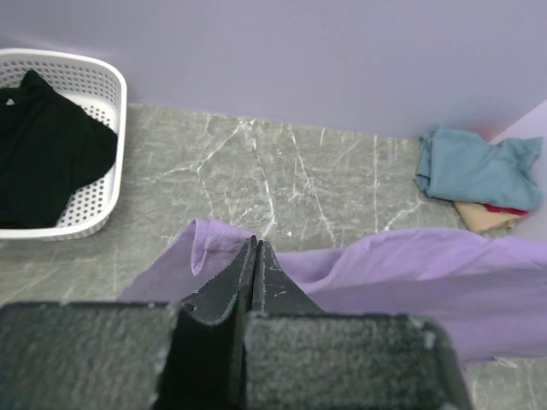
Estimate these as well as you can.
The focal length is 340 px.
**is the tan t-shirt at (480, 218) closer than 300 millimeters to the camera
Reply YES or NO.**
NO

**What is the distance between the camera and the red t-shirt at (507, 209)? Answer in a sentence.**
It's roughly 816 millimeters from the lens.

**The spot at (85, 152): less than 250 millimeters from camera? Reply YES or NO.**
NO

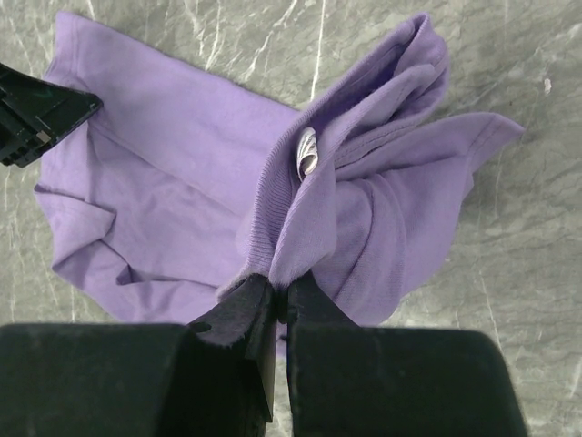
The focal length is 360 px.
**is the spot at (472, 147) closer than 300 millimeters to the camera
Reply YES or NO.**
YES

**What is the distance between the camera and the small striped label at (306, 150)? Answer in a sentence.**
It's roughly 133 millimeters from the lens.

**The spot at (103, 287): less than 600 millimeters from camera? Reply YES or NO.**
YES

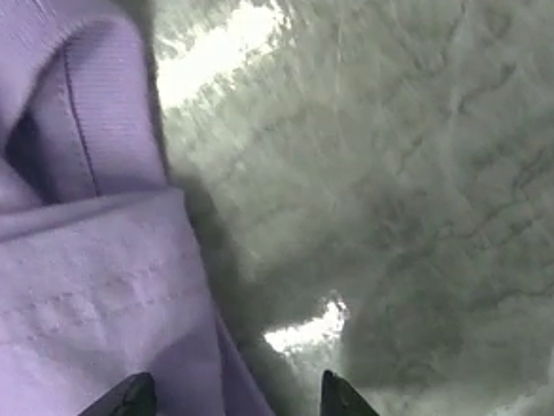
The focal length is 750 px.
**is the spot at (191, 36) closer than 99 millimeters to the camera
Reply YES or NO.**
NO

**What is the distance between the camera and the spot at (55, 214)? Answer in a sentence.**
It's roughly 141 millimeters from the lens.

**The spot at (50, 409): less than 280 millimeters from camera? Reply YES or NO.**
YES

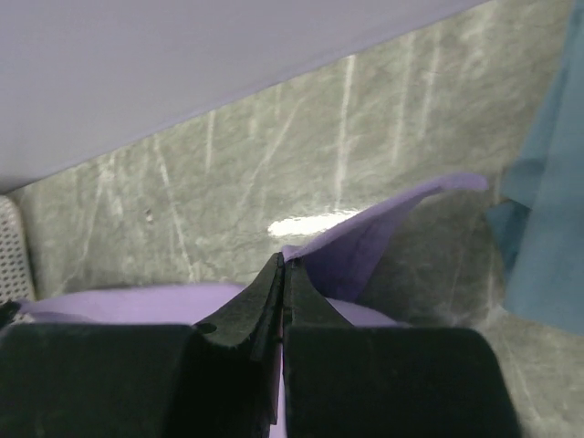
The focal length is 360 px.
**is the teal shirt at (547, 210) closer than 80 millimeters to the camera
Reply YES or NO.**
NO

**What is the distance between the camera and the spot at (240, 213)? Answer in a sentence.**
It's roughly 344 millimeters from the lens.

**The spot at (261, 183): less than 600 millimeters from camera? Reply YES or NO.**
YES

